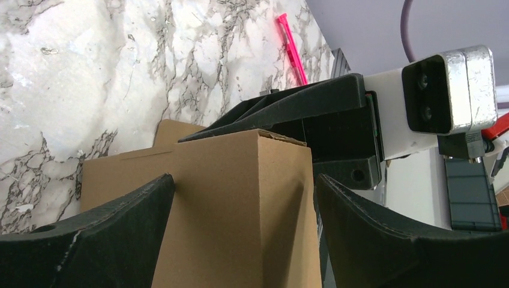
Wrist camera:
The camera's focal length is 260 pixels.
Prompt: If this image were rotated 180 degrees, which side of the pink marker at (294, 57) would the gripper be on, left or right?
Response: right

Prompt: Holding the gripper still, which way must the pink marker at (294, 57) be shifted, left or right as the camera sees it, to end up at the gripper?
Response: left

